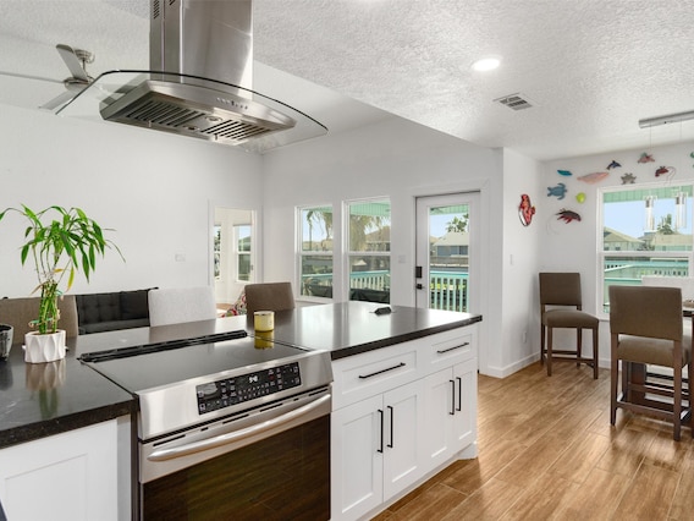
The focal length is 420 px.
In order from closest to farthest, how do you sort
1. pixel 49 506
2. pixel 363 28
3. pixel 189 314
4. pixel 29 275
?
pixel 49 506
pixel 363 28
pixel 189 314
pixel 29 275

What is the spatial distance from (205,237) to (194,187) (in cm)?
73

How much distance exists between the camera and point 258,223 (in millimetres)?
6897

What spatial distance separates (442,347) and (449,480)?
2.59ft

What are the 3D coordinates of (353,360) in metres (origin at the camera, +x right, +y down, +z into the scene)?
(0.03, 0.43, 1.85)

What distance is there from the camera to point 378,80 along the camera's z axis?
267cm

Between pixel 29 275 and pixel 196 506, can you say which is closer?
pixel 196 506

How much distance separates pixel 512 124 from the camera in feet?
11.9

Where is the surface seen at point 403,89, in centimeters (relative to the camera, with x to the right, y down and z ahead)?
(38, -114, 284)

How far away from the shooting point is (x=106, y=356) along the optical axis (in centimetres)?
159

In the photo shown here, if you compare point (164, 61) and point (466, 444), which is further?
point (466, 444)

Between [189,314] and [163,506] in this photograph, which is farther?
[189,314]

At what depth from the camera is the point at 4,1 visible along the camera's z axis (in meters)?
2.47

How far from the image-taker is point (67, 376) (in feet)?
4.46

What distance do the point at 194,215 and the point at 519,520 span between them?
5.31 meters

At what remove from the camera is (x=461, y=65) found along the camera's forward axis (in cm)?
247

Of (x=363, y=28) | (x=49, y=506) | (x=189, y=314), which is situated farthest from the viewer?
(x=189, y=314)

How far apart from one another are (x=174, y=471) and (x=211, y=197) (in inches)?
215

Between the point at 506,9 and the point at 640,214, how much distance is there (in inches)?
151

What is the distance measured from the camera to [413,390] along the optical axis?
2.16m

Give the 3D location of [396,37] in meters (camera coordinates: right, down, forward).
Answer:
(0.25, -1.13, 2.14)

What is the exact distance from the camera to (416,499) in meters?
2.26

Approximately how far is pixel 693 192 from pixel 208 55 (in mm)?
4863
